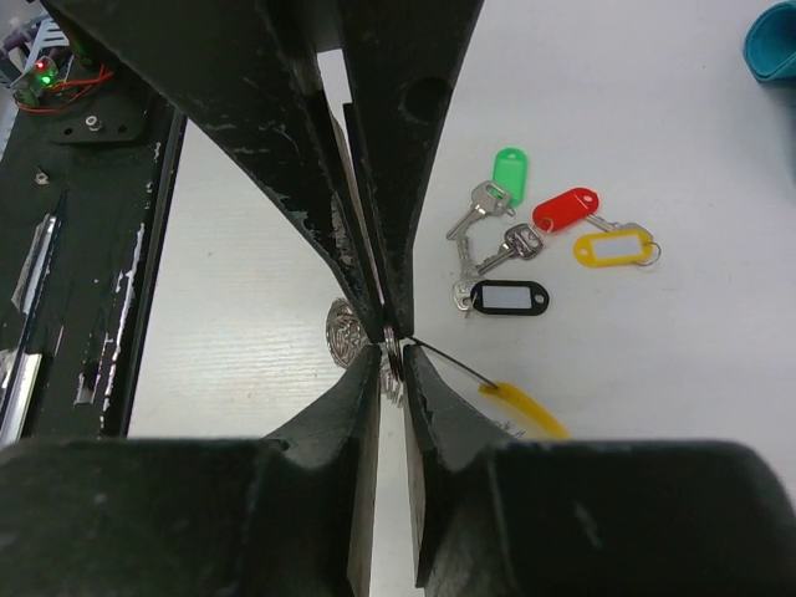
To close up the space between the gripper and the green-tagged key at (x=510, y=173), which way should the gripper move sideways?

Right

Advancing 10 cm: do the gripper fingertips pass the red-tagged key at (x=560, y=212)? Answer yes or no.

No

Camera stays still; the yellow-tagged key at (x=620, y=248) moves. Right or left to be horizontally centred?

Left

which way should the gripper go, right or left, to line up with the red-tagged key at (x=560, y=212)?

Right

